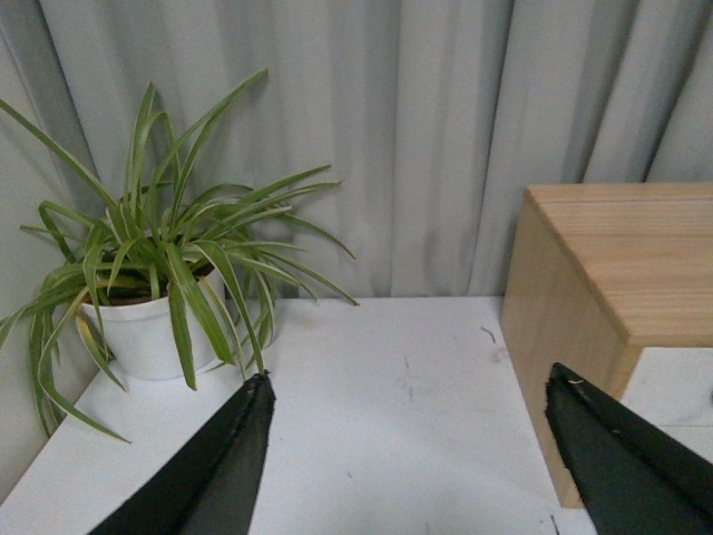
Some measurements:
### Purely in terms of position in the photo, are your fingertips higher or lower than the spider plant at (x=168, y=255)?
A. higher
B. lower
B

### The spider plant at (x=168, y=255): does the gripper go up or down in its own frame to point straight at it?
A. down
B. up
A

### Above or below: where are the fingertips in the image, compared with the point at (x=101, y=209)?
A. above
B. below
B

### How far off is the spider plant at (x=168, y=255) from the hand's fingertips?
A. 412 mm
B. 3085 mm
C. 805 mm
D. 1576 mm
A

